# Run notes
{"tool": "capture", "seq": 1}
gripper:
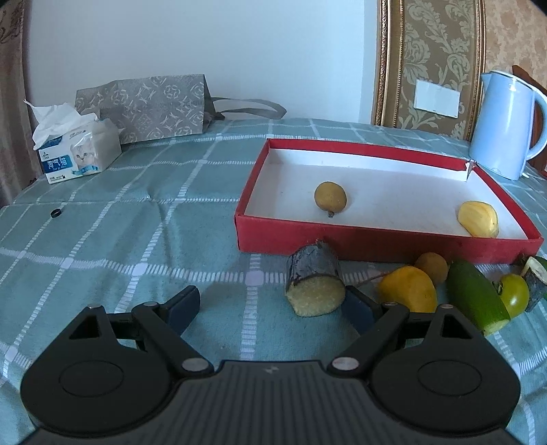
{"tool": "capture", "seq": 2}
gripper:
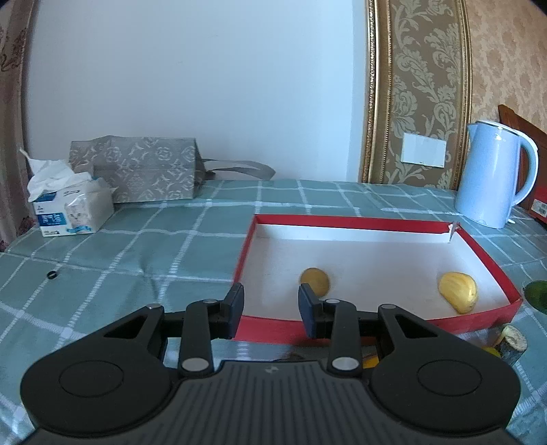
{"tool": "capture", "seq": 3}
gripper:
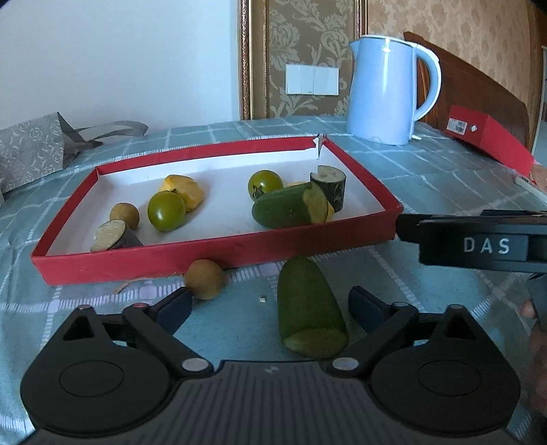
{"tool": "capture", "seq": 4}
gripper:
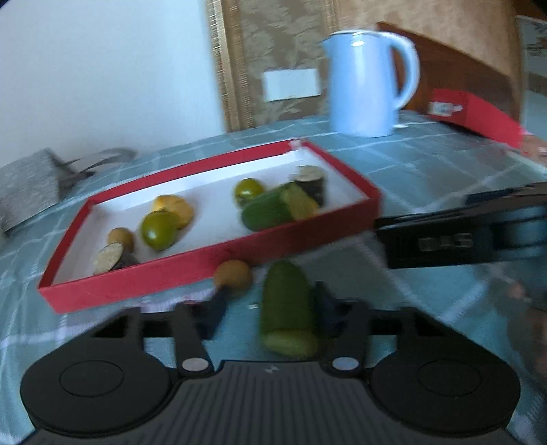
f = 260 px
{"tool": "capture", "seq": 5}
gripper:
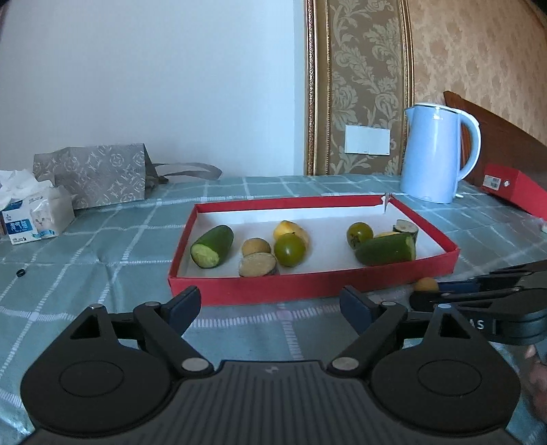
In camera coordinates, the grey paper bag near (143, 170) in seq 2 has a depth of 17.6 inches.
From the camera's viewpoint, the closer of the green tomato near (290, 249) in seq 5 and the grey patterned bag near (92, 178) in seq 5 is the green tomato.
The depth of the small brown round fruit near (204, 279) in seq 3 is 6.1 inches.
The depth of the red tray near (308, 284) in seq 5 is 8.5 inches.
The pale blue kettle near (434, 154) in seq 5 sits 19.4 inches from the camera.
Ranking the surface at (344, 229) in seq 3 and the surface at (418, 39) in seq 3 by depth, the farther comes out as the surface at (418, 39) in seq 3.
